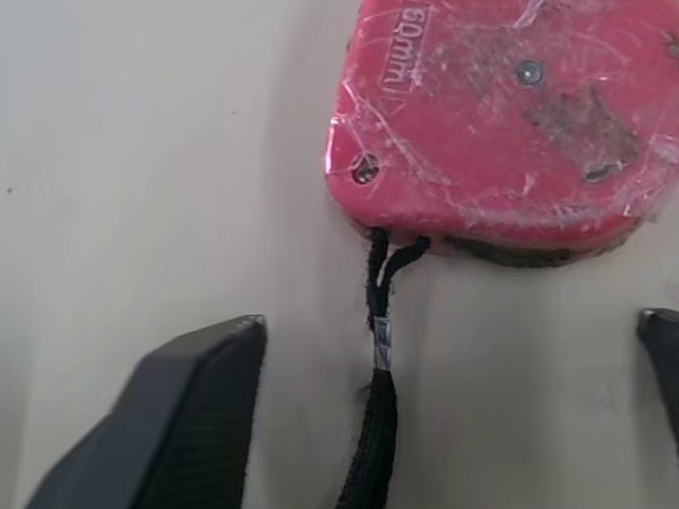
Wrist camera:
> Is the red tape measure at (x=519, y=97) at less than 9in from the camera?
yes
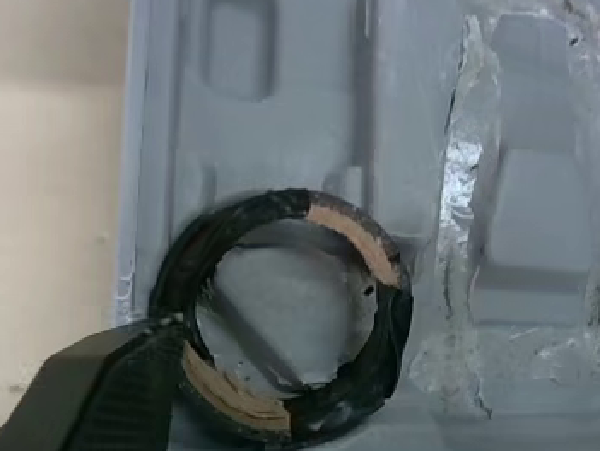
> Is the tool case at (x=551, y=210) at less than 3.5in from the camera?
no
